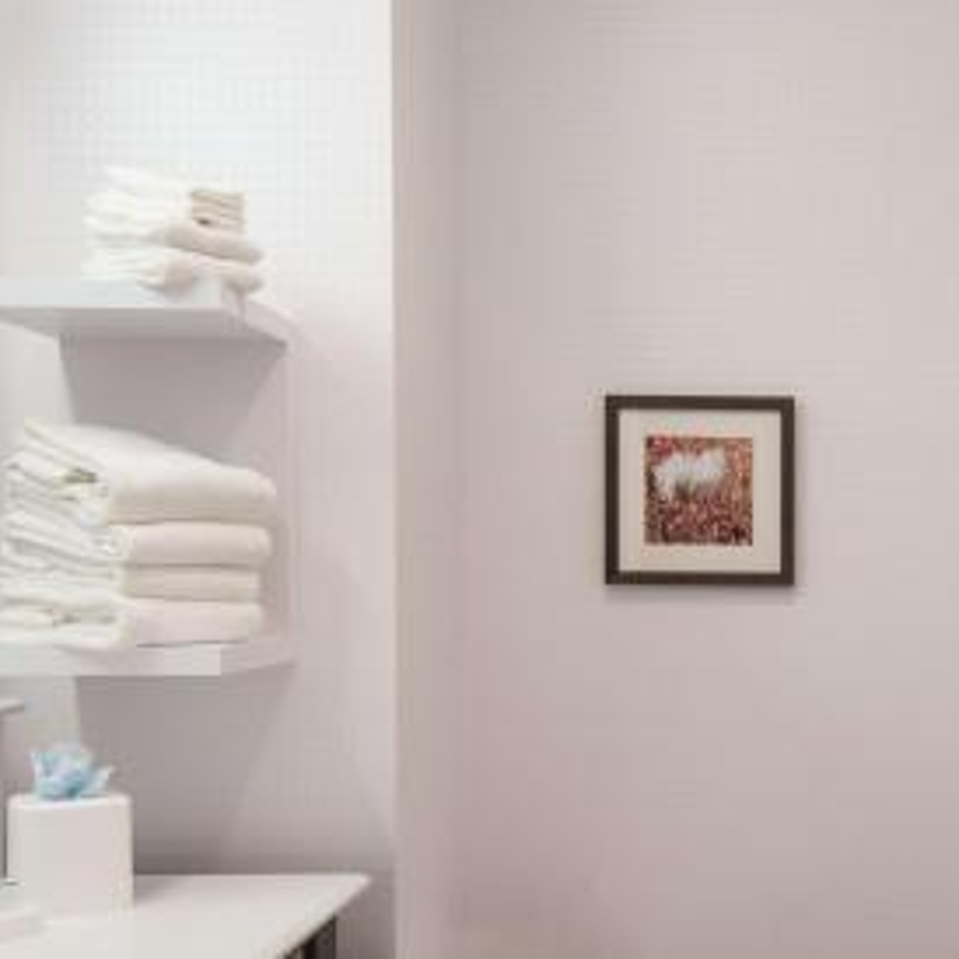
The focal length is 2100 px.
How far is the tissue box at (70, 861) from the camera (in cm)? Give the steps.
Edge pixels: (6, 853), (133, 853)
Real span ≈ 14.5 cm
Apparent span = 133 - 6 = 127 px
Distance from the camera = focal length × real span / apparent span = 2100 × 14.5 / 127 = 239.8 cm
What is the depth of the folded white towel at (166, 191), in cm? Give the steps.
Edge pixels: (104, 181), (246, 211)
Real span ≈ 17.1 cm
Apparent span = √((246 - 104)² + (211 - 181)²) = 145 px
Distance from the camera = focal length × real span / apparent span = 2100 × 17.1 / 145 = 247.7 cm
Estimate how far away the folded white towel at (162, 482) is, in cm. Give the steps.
Edge pixels: (15, 454), (277, 512)
Real span ≈ 31.6 cm
Apparent span = √((277 - 15)² + (512 - 454)²) = 268 px
Distance from the camera = focal length × real span / apparent span = 2100 × 31.6 / 268 = 247.6 cm
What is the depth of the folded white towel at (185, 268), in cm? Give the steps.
Edge pixels: (86, 267), (262, 272)
Real span ≈ 20.5 cm
Apparent span = √((262 - 86)² + (272 - 267)²) = 176 px
Distance from the camera = focal length × real span / apparent span = 2100 × 20.5 / 176 = 244.6 cm
